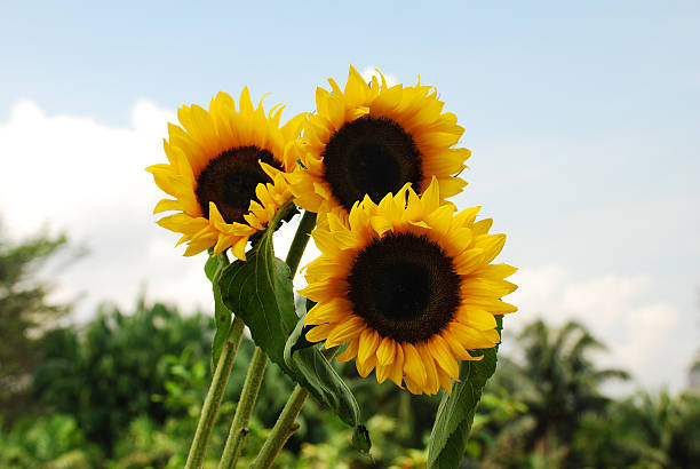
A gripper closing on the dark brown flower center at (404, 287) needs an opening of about 70 mm.
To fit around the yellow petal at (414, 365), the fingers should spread 13 mm.
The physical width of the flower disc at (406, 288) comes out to 141 mm.
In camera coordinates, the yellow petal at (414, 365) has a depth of 649 mm.
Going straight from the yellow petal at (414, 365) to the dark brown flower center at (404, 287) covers 53 mm.
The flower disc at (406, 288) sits 664 mm from the camera.
